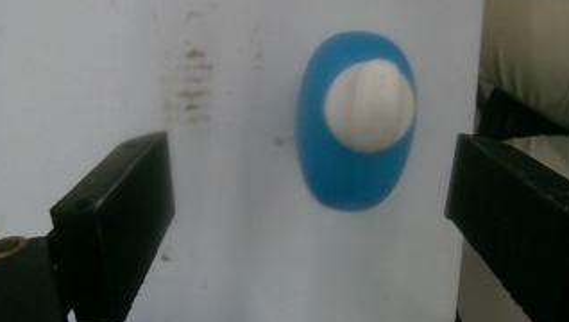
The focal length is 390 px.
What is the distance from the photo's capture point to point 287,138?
1.093 ft

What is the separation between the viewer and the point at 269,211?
340 mm

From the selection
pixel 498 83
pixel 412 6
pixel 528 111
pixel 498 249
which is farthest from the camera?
pixel 528 111

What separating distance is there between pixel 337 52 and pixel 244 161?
0.631 ft

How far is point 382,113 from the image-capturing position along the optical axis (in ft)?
0.446

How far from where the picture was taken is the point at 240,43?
0.325 meters

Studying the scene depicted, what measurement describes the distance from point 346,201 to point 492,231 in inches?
3.64

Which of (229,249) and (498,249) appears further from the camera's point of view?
(229,249)

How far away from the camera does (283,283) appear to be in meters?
0.347

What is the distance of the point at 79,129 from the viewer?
33.6 cm

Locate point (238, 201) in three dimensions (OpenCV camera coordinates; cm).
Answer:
(-4.0, 3.5, 34.0)

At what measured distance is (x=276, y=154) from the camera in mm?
335

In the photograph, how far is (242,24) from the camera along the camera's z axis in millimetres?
323

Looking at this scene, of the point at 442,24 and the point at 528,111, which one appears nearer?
the point at 442,24

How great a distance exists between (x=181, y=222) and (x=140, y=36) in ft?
0.544

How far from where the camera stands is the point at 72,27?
12.85 inches

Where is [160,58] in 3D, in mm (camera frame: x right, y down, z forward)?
(-107, -89, 328)

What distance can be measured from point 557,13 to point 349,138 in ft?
1.379

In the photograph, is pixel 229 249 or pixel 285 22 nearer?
pixel 285 22

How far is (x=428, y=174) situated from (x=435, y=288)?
10.1cm

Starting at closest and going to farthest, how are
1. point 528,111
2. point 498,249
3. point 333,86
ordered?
point 498,249
point 333,86
point 528,111

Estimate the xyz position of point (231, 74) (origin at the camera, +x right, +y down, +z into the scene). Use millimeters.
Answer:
(-45, -74, 328)

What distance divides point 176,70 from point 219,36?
0.047 metres
